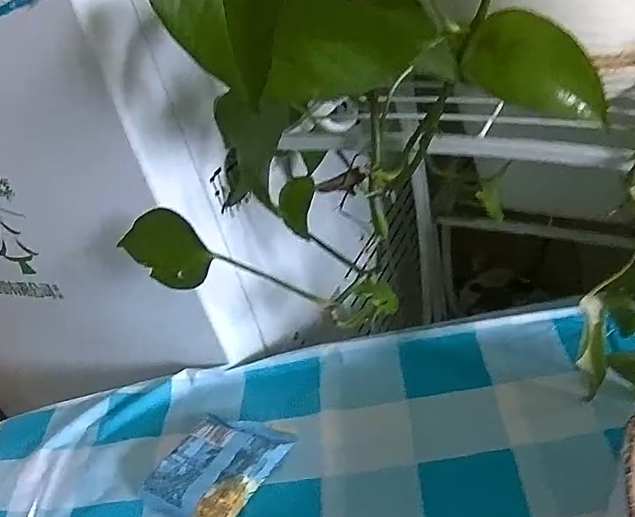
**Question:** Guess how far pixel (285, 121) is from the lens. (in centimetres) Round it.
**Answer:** ~31 centimetres

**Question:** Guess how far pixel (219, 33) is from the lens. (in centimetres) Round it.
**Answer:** ~22 centimetres

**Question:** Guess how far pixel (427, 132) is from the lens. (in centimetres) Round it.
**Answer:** ~29 centimetres

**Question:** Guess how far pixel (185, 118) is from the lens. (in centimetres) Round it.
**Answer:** ~37 centimetres

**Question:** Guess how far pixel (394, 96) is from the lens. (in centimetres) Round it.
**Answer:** ~31 centimetres

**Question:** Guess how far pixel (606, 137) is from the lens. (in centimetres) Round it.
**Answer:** ~27 centimetres

